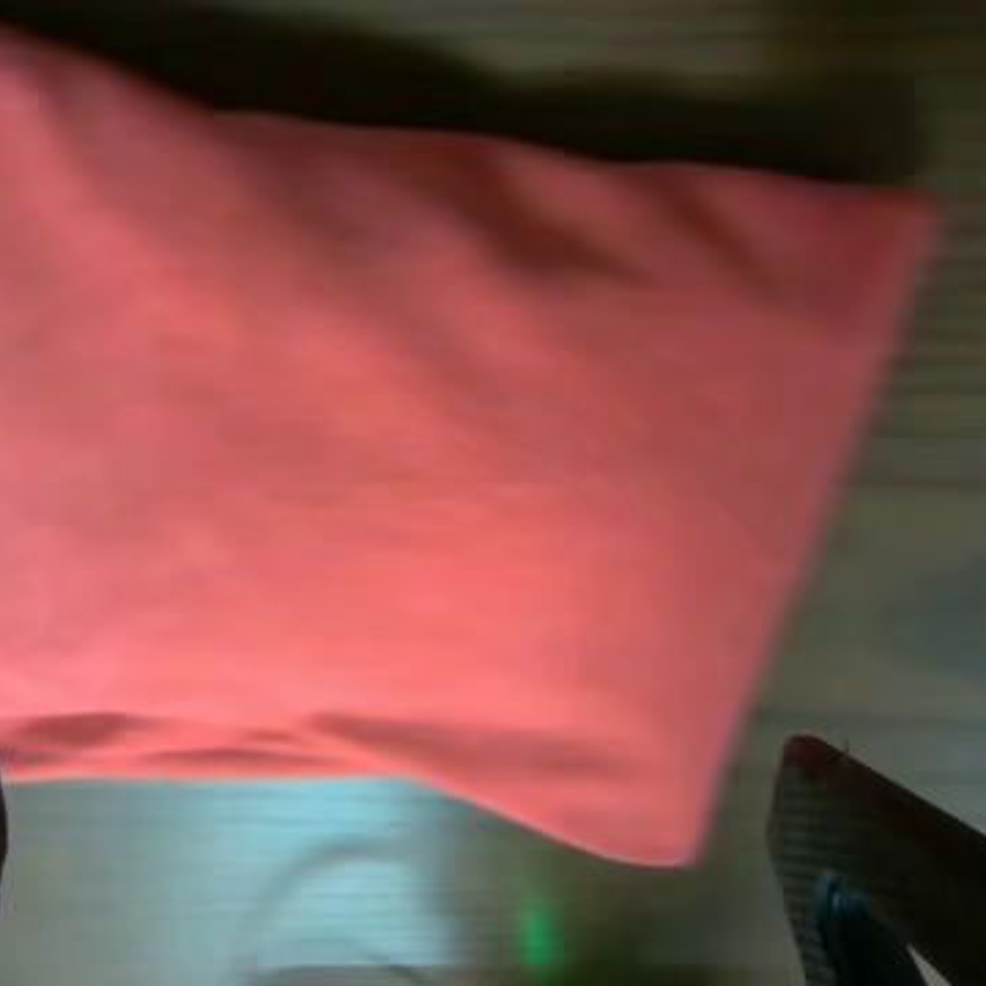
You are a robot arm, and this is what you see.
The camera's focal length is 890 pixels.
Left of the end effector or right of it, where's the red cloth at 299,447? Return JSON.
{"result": "left"}

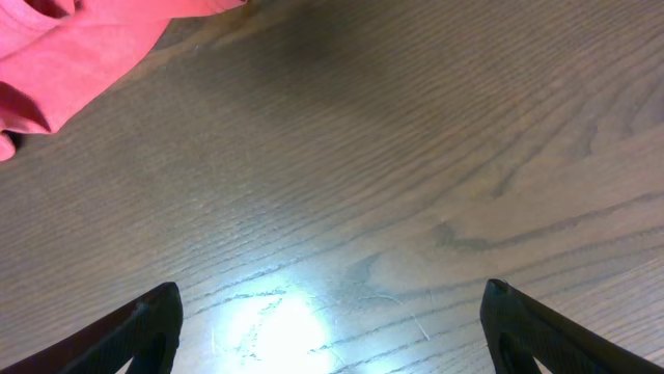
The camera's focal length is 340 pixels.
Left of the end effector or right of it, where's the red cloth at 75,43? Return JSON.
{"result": "left"}

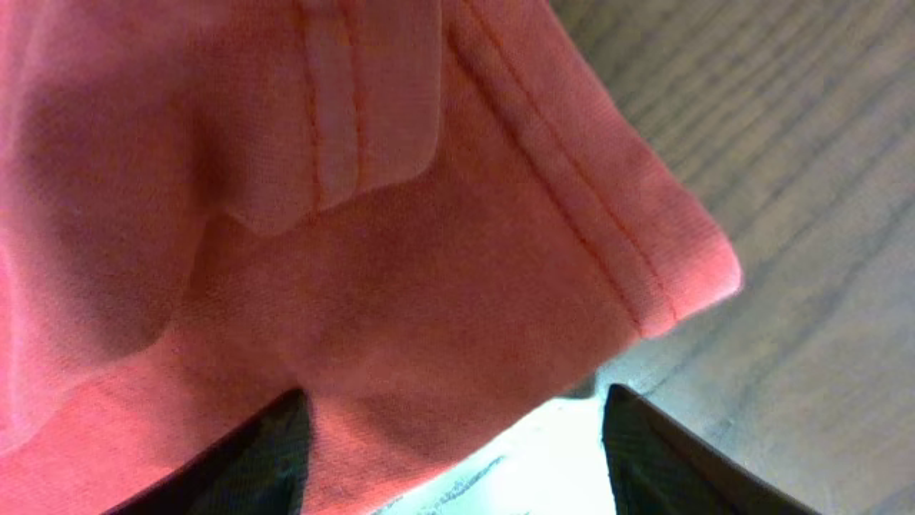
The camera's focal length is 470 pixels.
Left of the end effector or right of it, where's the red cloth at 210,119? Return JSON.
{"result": "left"}

